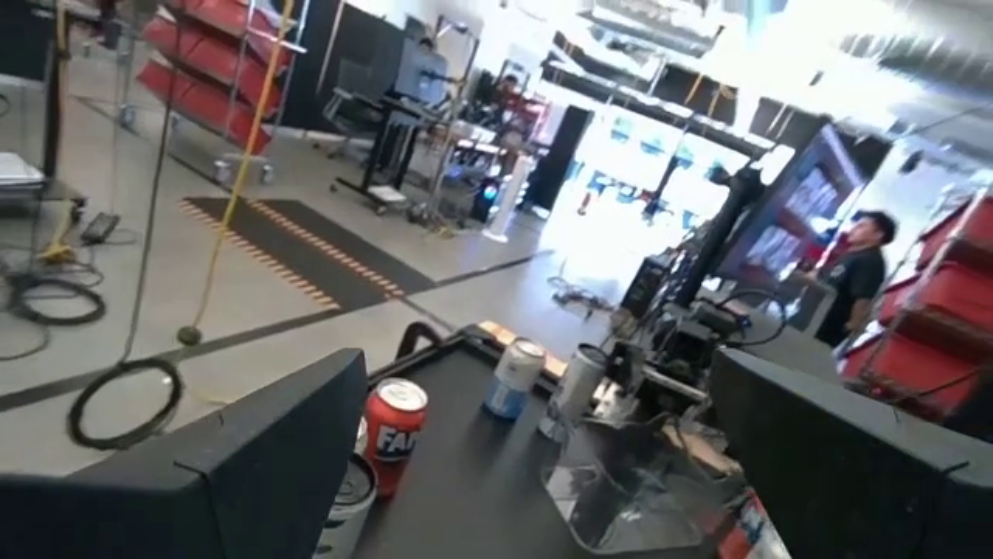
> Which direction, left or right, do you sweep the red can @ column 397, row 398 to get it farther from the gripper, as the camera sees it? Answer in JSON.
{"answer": "left"}
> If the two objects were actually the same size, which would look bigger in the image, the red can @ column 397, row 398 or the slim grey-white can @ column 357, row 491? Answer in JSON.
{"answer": "the slim grey-white can"}
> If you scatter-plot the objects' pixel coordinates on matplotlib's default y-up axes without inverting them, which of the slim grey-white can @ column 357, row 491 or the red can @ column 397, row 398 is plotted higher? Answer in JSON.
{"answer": "the slim grey-white can"}
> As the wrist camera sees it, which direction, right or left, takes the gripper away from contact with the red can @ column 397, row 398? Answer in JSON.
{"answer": "right"}
